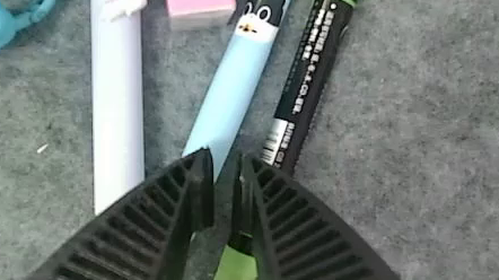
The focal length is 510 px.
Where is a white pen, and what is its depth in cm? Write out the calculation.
Pixel: (117, 0)
Edges: (92, 14), (139, 14)
Span in the image = 139 - 92 = 47 px
Physical span ≈ 1.1 cm
Distance from the camera = focal length · physical span / span in the image = 510 · 1.1 / 47 = 11.9 cm
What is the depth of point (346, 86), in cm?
14.3
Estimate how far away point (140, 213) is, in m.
0.10
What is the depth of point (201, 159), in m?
0.12
